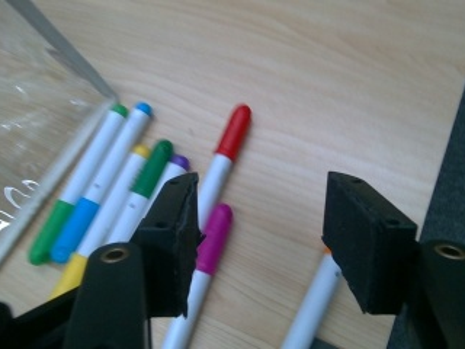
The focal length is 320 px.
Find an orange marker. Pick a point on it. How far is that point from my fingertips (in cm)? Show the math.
Where the fingertips would meet: at (259, 193), depth ≈ 11.2 cm
Orange marker: at (308, 306), depth ≈ 19.4 cm
Ahead = object depth − fingertip depth = 19.4 − 11.2 = 8.2 cm
Right of the fingertips ≈ 3.7 cm
Down from the fingertips ≈ 7.5 cm
Total distance = √(ahead² + right² + down²) = √(8.2² + 3.7² + 7.5²) = 11.7 cm
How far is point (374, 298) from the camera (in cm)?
7.4
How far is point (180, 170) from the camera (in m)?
0.235
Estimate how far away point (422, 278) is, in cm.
6.4
